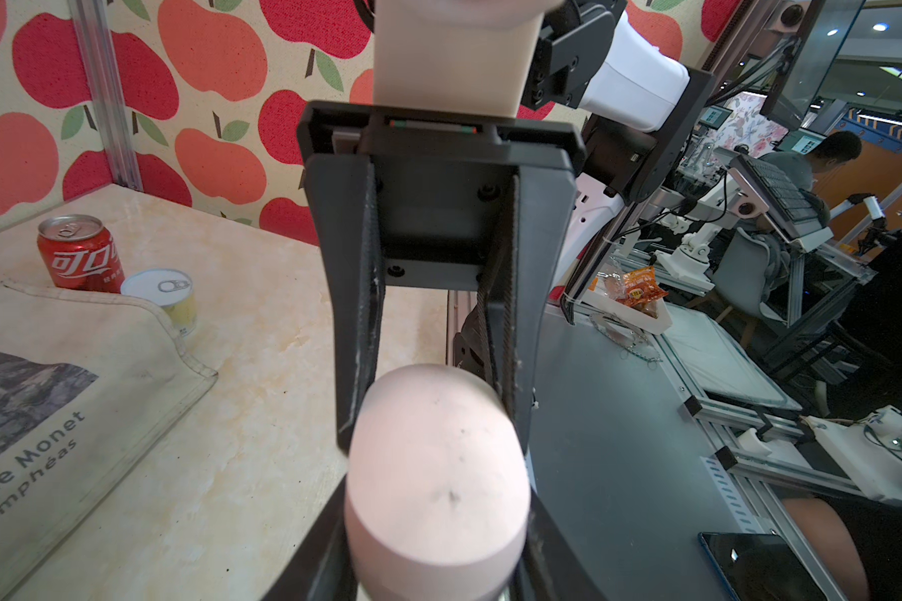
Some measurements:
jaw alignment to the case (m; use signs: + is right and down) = (0.001, -0.028)
